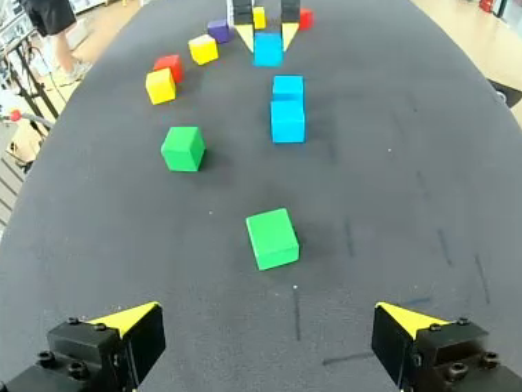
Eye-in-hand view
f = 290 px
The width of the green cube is 3.1 cm.
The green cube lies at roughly 19.4 cm from the camera.
